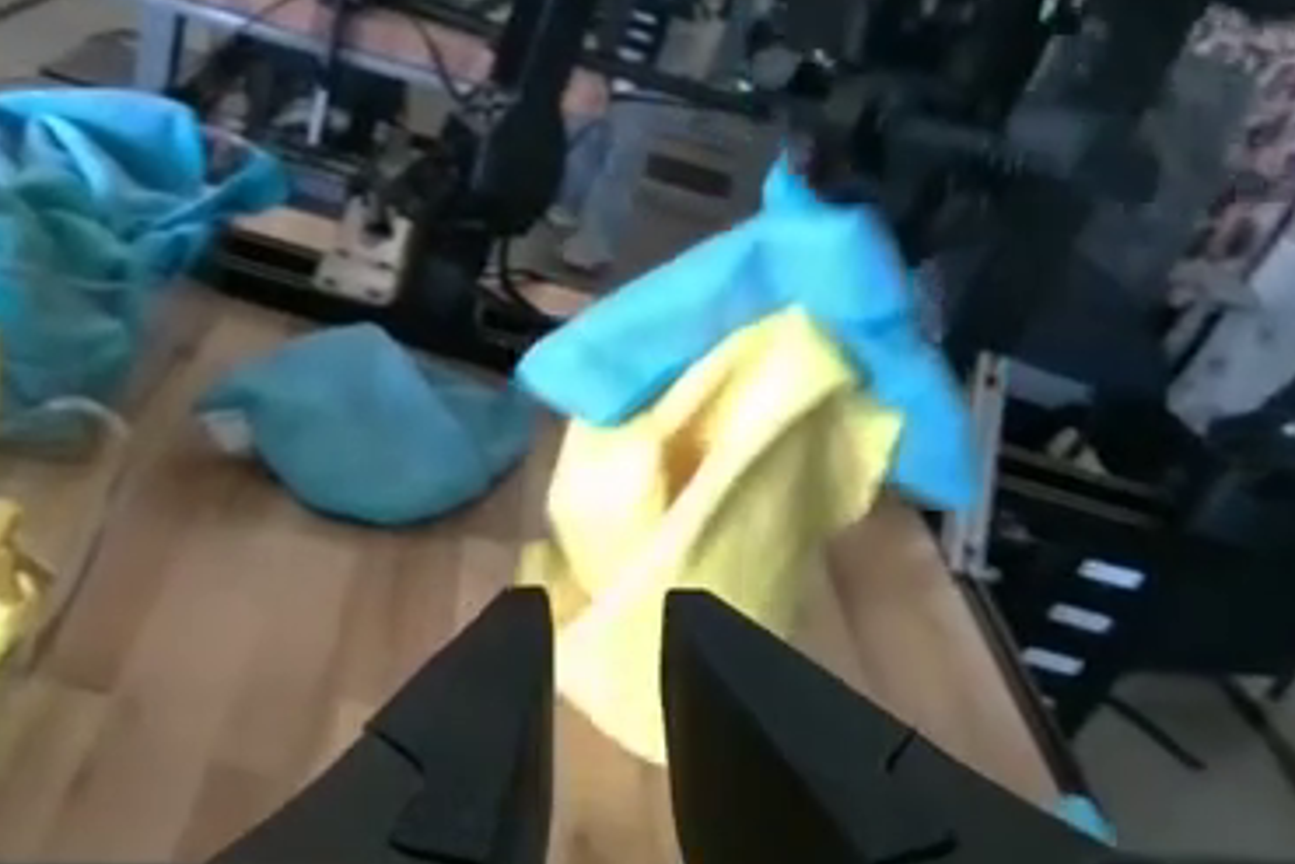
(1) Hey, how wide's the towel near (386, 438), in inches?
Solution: 5.9 in
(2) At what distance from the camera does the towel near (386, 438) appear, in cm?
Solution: 60.7 cm
